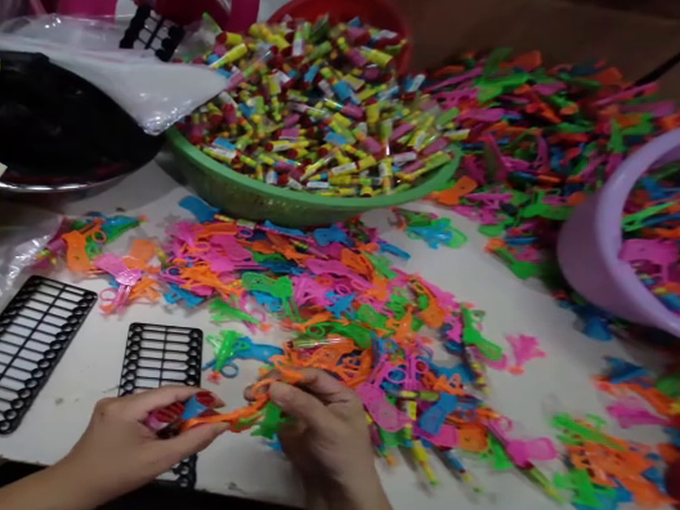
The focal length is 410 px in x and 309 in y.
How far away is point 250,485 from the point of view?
1.144ft

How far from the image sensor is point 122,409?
0.662 feet

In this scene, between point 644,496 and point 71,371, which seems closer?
point 71,371

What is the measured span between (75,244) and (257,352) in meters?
0.261

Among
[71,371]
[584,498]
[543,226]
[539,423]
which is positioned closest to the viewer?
[71,371]

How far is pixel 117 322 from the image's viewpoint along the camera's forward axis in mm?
386

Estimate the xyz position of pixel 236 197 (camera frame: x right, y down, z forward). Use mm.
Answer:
(-111, -88, 470)

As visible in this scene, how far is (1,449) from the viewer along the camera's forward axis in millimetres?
251

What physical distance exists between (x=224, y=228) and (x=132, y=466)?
1.229ft

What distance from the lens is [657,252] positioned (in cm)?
58.9

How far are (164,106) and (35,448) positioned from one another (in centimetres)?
43.4

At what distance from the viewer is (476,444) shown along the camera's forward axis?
1.578 ft

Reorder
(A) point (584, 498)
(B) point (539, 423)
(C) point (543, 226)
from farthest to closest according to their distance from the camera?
(C) point (543, 226), (B) point (539, 423), (A) point (584, 498)

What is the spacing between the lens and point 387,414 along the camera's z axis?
0.428 metres

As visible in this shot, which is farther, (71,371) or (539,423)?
(539,423)

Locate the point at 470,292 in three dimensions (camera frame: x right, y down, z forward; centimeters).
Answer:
(16.1, 7.3, 66.6)

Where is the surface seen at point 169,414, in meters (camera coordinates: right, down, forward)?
(-0.094, 0.126, 0.217)

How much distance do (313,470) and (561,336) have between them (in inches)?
18.72

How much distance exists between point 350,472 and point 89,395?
0.242m

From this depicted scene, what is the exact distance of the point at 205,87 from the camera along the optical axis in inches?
16.28

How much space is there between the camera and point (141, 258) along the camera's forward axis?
44.4 cm

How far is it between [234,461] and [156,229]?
14.09 inches

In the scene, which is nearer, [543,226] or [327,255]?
[327,255]
